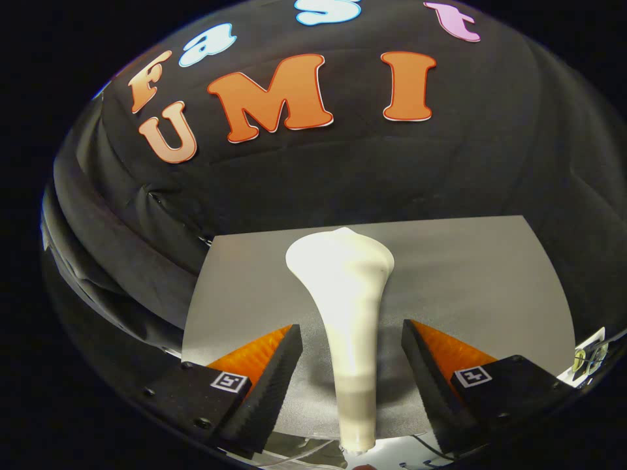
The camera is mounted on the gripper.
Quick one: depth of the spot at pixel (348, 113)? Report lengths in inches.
22.4 in
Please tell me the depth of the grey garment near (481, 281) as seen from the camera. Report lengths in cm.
17.4 cm
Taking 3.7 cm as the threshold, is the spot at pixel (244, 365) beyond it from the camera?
Yes
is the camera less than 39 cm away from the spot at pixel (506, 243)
Yes
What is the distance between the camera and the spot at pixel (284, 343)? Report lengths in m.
0.119 m
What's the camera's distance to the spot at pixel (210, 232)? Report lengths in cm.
104.7 cm
